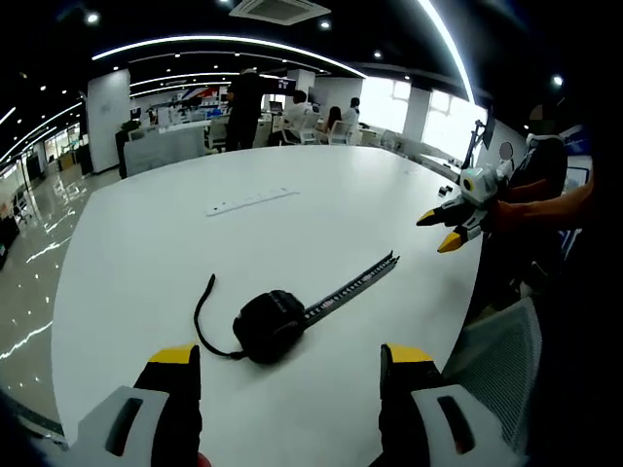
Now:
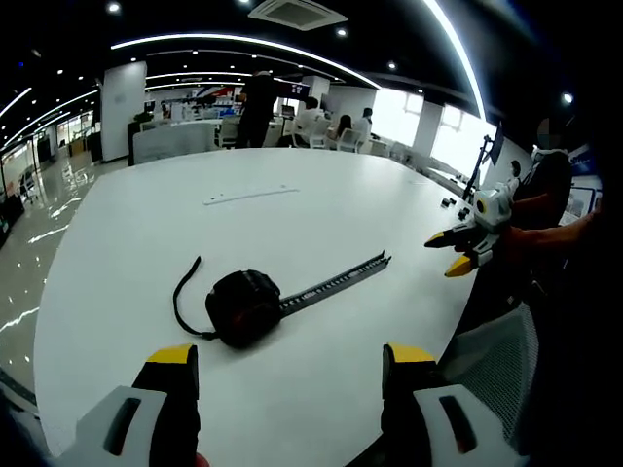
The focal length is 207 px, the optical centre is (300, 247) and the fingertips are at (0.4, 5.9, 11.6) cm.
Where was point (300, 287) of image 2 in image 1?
[319, 297]
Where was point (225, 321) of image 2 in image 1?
[251, 340]
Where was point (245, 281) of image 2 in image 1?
[272, 303]
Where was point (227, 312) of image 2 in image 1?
[253, 332]
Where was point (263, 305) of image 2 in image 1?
[289, 324]
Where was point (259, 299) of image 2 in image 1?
[286, 319]
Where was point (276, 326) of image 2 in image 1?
[300, 338]
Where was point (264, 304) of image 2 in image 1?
[290, 323]
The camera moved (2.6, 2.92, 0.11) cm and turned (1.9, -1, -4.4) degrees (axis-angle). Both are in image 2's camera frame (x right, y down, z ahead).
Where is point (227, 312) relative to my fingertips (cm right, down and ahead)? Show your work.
In image 1: (253, 332)
Lens distortion: too large to triangulate
Depth ≈ 19.4 cm
Right of the camera ≈ -7.4 cm
Down from the camera ≈ 6.6 cm
Offset = (right, down, depth) − fingertips = (-7.4, 6.6, 19.4) − (0.4, 5.9, 11.6) = (-7.8, 0.7, 7.8) cm
Between the fingers? no
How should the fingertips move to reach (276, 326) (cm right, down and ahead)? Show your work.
In image 1: (300, 338)
Lens distortion: small
With the camera's turn undone = (300, 338) rotated by (-1.9, 1, 4.4) degrees = (296, 346)
Disparity in x = 296 − 276 = 20 px
Pixels from centre = 296 − 300 = -4 px
Depth = (focal length × move right − pixels from centre × move ahead) ÷ disparity = (207 × 2.6 − (-4) × 0.11) ÷ 20 = (538.2 − (-0.44)) ÷ 20 = 538.64 ÷ 20 = 26.9 cm
Right of the camera ≈ -3.2 cm
Down from the camera ≈ 10.9 cm
Offset = (right, down, depth) − fingertips = (-3.2, 10.9, 26.9) − (0.4, 5.9, 11.6) = (-3.6, 5.0, 15.3) cm
Between the fingers? no
